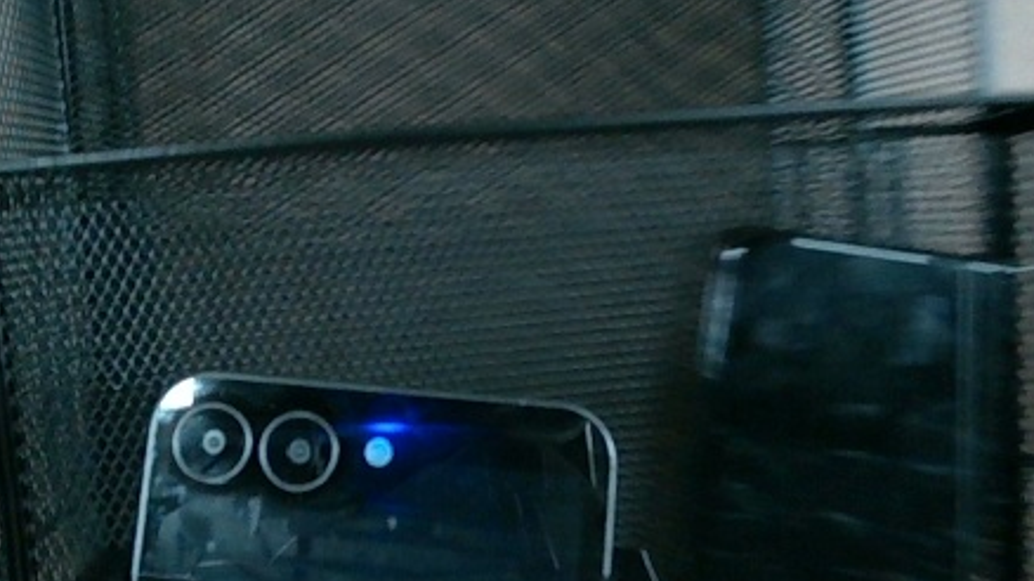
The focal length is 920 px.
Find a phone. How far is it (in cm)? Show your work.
Pixel: (853, 482)
Edge pixels: (697, 466), (1011, 484)
Apparent size = sqrt((1011 - 697)**2 + (484 - 466)**2) = 315 px
Real size ~ 7.7 cm
Distance = focal length * real size / apparent size = 920 * 7.7 / 315 = 22.5 cm
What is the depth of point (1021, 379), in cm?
21.5
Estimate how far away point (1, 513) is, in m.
0.201
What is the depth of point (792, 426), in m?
0.209
